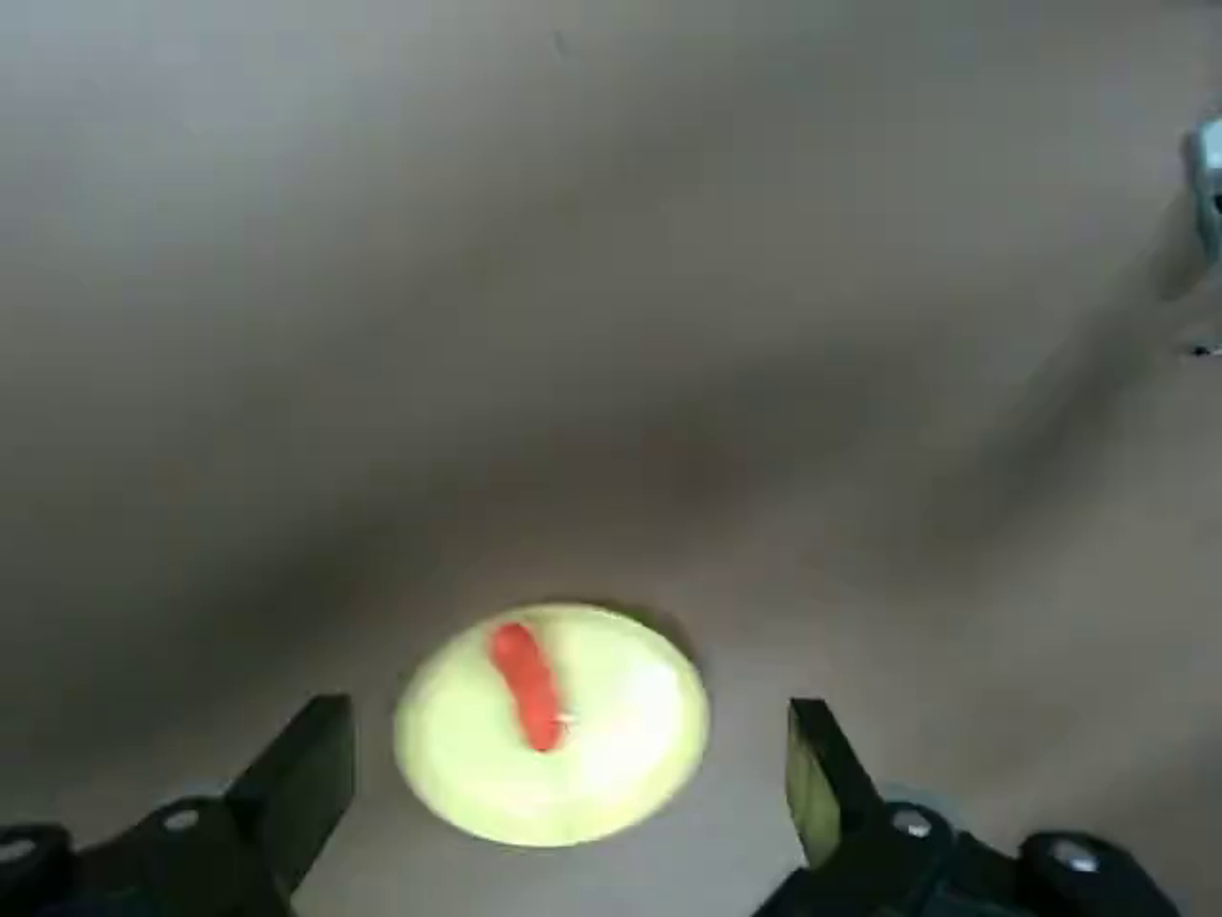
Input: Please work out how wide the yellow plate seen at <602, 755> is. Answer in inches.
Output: It measures about 7.5 inches.
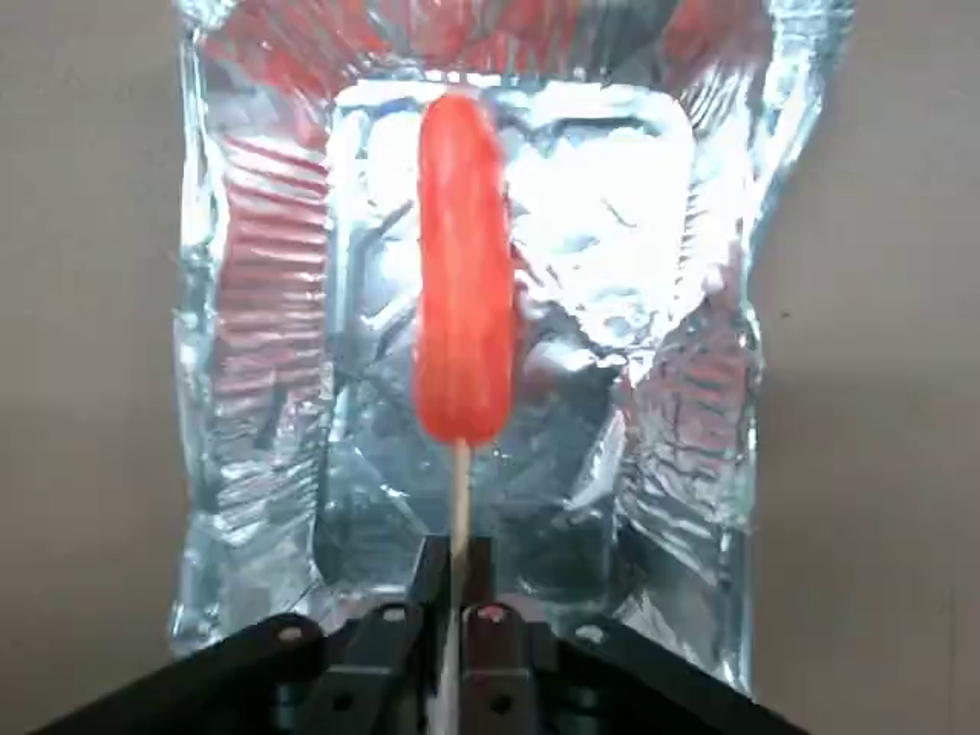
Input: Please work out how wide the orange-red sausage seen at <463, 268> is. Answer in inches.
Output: It measures about 1.0 inches.
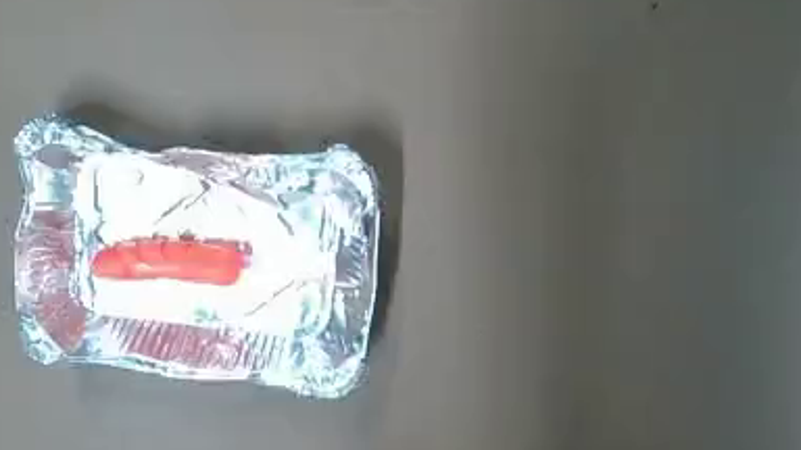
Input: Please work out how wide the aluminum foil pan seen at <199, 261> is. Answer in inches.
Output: It measures about 5.7 inches.
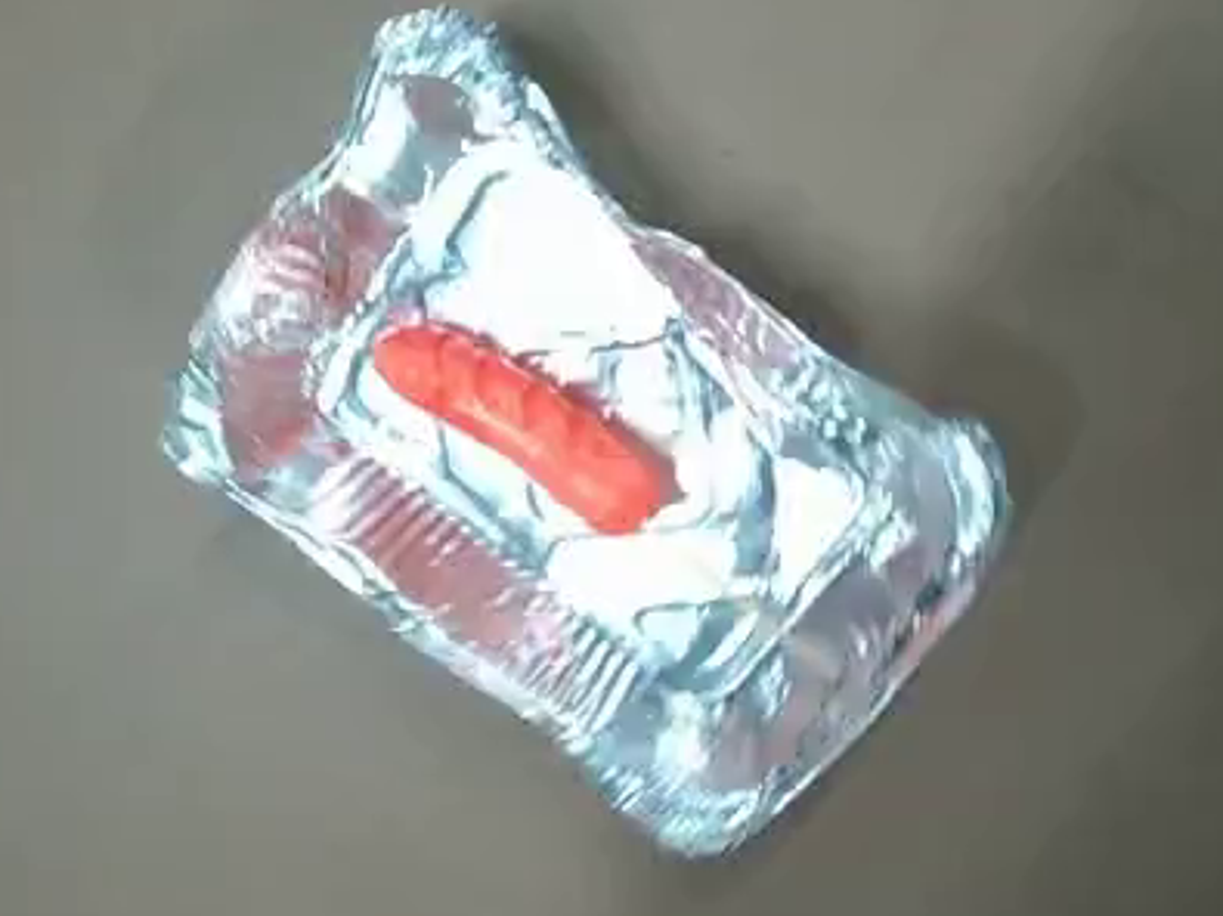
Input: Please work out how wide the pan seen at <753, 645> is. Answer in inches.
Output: It measures about 5.7 inches.
